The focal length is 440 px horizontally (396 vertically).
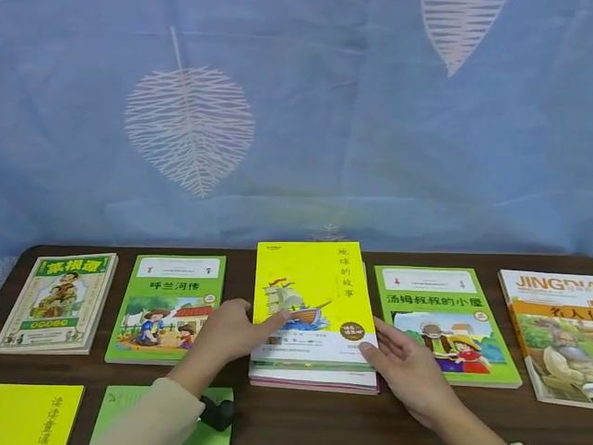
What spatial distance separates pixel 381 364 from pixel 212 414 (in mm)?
214

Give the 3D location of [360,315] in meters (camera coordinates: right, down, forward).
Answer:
(0.088, 0.143, 0.620)

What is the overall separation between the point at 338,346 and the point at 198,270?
0.271m

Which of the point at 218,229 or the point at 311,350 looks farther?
the point at 218,229

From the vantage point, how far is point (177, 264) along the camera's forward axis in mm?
718

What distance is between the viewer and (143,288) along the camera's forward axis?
0.671 meters

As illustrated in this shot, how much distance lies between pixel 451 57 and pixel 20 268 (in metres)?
0.718

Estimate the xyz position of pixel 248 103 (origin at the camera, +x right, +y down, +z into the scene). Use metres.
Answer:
(-0.060, -0.163, 0.554)

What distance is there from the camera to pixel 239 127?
22.65 inches

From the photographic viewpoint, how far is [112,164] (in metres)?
0.593

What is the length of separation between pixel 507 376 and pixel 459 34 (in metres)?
0.456

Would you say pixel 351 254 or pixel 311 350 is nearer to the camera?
pixel 311 350

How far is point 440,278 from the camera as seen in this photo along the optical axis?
732 millimetres

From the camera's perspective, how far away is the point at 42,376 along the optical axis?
54.5cm

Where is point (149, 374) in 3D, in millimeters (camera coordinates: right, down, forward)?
(-198, 227, 559)

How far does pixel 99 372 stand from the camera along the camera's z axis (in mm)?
555

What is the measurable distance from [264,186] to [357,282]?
0.698 feet

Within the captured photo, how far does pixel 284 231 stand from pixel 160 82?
0.339m

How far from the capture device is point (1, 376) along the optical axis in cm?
54.1

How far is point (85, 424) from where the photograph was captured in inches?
19.75
